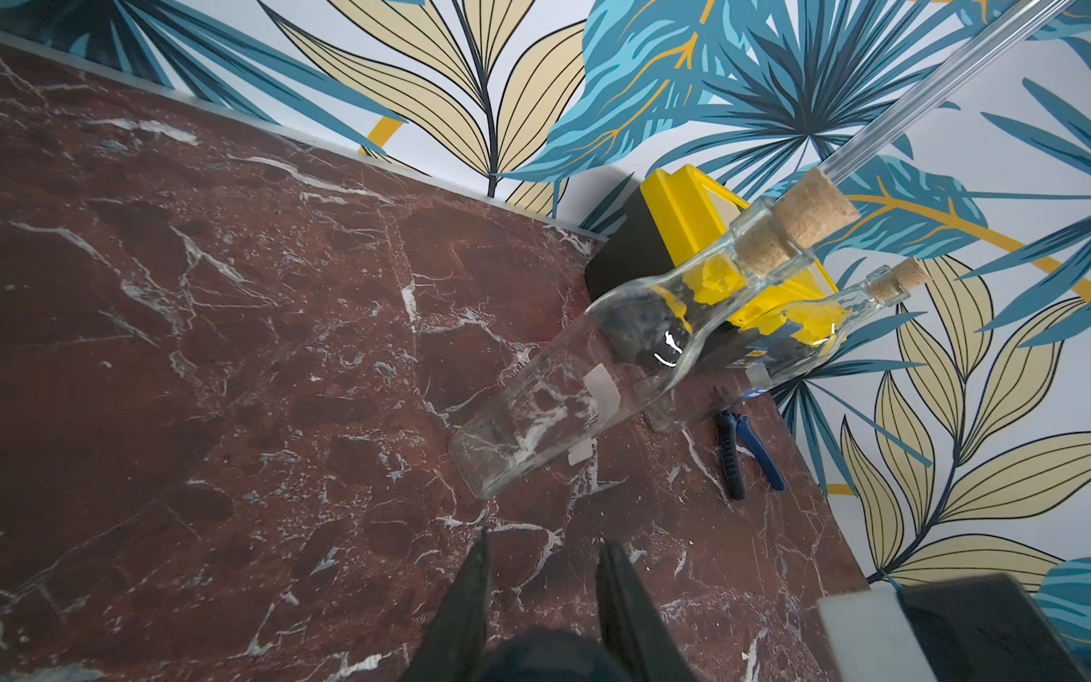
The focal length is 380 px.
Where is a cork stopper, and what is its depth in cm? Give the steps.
Position in the image: (812, 211)
Opposite edges: (773, 206), (810, 246)
Size in pixels = sqrt((810 - 773)^2 + (246 - 206)^2) = 54 px
Actual size: about 1.9 cm
Depth = focal length * actual size / size in pixels = 380 * 1.9 / 54 = 13.4 cm
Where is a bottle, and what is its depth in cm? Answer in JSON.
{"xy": [627, 349], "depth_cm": 17.8}
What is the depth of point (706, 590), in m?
0.384
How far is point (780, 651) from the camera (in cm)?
40.2
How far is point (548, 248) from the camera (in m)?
0.519
